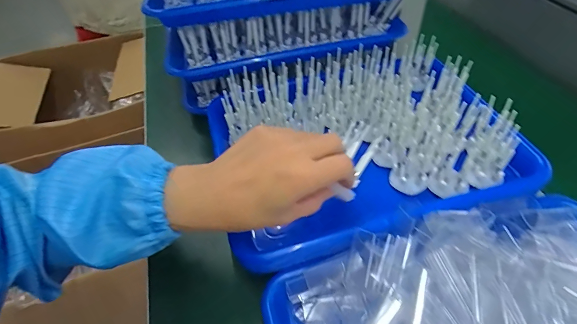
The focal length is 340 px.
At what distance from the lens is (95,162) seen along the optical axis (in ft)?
0.897

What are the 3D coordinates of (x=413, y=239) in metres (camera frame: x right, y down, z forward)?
(0.107, 0.066, 0.288)

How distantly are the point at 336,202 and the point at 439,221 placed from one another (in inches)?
4.49

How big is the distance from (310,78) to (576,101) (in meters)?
1.066

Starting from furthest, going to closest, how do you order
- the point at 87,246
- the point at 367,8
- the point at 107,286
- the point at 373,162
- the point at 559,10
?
the point at 559,10, the point at 107,286, the point at 367,8, the point at 373,162, the point at 87,246

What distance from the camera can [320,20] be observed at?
45.4 cm

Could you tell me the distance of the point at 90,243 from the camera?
0.252 m

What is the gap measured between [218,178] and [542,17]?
126.2cm

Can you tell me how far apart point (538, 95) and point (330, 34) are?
965mm

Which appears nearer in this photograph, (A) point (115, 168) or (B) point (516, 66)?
(A) point (115, 168)

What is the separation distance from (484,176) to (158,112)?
55.6 cm

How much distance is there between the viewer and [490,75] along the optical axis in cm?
110.0

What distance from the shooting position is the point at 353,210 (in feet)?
1.216

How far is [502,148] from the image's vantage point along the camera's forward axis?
0.346 m

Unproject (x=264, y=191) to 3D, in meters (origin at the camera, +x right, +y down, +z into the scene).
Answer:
(-0.019, 0.023, 0.264)

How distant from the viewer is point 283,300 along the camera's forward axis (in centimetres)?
30.0

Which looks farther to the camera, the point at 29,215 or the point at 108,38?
the point at 108,38

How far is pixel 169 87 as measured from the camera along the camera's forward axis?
620 millimetres

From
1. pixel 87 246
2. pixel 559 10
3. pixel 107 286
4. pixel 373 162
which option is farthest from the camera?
pixel 559 10

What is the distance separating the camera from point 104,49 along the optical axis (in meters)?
1.094

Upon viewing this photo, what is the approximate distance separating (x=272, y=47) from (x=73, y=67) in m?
0.948

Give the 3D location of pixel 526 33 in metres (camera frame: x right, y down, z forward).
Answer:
(0.787, -0.427, 1.118)
